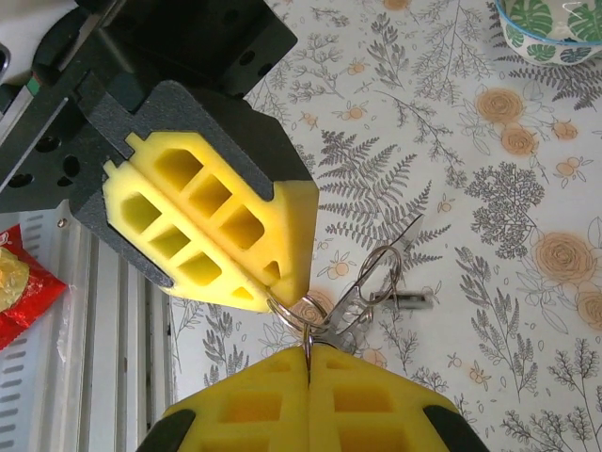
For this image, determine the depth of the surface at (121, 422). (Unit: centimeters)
27.5
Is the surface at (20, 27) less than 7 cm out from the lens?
no
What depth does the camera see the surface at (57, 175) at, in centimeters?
11.6
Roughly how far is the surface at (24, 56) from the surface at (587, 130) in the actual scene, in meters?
0.383
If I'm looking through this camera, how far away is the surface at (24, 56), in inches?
4.3
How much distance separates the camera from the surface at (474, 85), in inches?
13.6
